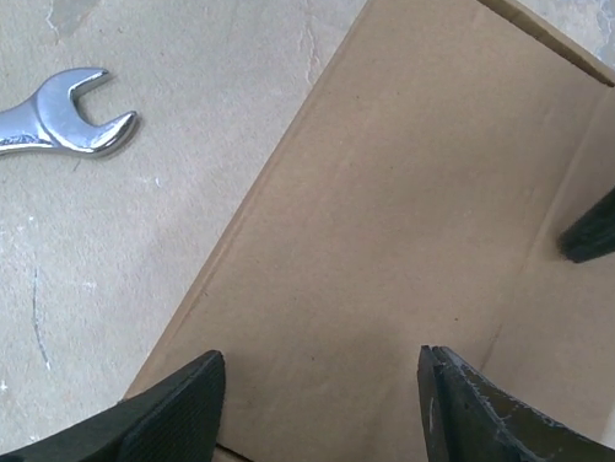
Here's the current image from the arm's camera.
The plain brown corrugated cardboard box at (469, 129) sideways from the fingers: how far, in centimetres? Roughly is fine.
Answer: About 5 cm right.
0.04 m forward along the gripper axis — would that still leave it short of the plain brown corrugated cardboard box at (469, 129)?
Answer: Yes.
